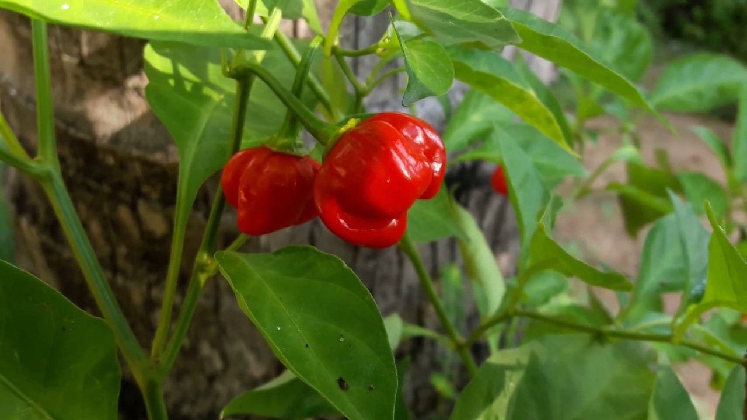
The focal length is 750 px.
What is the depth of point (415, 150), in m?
0.227
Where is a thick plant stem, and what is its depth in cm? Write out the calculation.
Position in the image: (69, 210)
Opposite edges: (32, 19), (138, 381)
Apparent size = sqrt((138 - 32)^2 + (381 - 19)^2) = 377 px
True size ≈ 13.2 cm
Depth = focal length * true size / apparent size = 750 * 13.2 / 377 = 26.3 cm
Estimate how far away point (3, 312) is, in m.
0.219
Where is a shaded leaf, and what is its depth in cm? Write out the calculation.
Position in the image: (569, 53)
Opposite edges: (502, 10), (651, 108)
Apparent size = sqrt((651 - 502)^2 + (108 - 10)^2) = 178 px
True size ≈ 5.4 cm
Depth = focal length * true size / apparent size = 750 * 5.4 / 178 = 22.8 cm
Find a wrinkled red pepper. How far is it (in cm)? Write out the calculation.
Position in the image: (378, 178)
Opposite edges: (333, 233), (426, 123)
Apparent size = sqrt((426 - 333)^2 + (233 - 123)^2) = 144 px
True size ≈ 4.3 cm
Depth = focal length * true size / apparent size = 750 * 4.3 / 144 = 22.4 cm
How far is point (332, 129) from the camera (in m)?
0.229
